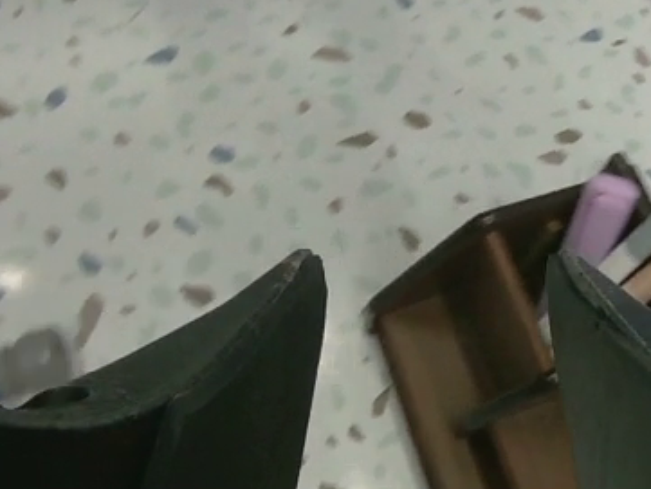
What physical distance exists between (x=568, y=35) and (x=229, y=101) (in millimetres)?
270

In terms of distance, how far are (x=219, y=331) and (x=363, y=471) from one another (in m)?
0.324

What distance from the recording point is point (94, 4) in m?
0.519

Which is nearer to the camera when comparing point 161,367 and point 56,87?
point 161,367

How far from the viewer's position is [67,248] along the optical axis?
1.472 ft

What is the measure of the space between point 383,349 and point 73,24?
31.1 centimetres

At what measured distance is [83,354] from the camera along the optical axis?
1.395ft

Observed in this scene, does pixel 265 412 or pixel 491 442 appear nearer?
pixel 265 412

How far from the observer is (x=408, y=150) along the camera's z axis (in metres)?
0.485

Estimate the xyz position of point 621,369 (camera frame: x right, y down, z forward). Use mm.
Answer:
(38, 16, 88)

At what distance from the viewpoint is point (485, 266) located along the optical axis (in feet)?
1.073

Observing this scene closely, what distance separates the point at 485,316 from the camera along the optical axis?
0.350 meters

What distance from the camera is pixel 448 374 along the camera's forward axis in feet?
1.251

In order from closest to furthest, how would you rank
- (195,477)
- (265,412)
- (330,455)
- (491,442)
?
(195,477)
(265,412)
(491,442)
(330,455)

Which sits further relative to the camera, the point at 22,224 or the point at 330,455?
the point at 22,224

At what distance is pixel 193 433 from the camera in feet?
0.256

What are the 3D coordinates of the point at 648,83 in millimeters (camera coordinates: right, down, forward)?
(253, -125, 519)

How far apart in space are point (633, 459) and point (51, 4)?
528 millimetres

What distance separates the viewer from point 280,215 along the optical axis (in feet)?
1.517

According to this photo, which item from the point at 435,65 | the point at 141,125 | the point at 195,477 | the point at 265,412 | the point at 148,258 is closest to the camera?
the point at 195,477

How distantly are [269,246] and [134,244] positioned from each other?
80 millimetres

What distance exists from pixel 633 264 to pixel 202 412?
0.270 metres

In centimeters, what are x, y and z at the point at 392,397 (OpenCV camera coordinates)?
(4.0, 8.9, 42.0)
